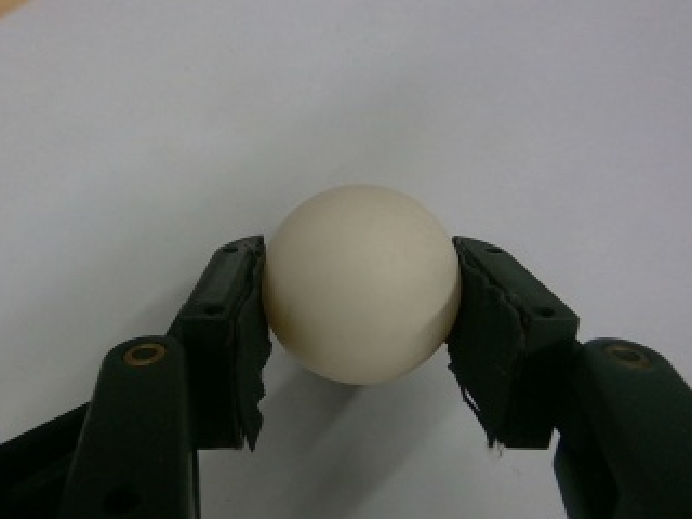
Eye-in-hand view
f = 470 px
- How far into the scene is the point at 68,122, counting from the camera (meters)?
= 0.152
- Of the two, the point at 143,83 and the point at 537,392, which one is farther back?
= point at 143,83
- Estimate how far from the lens the point at 450,44 is. I need it in meters.
= 0.172
- Compared with the point at 357,481, is the point at 617,206 closer to the camera?
= No.
- How far from the camera would you say the point at 9,109 is (meters)?
= 0.153
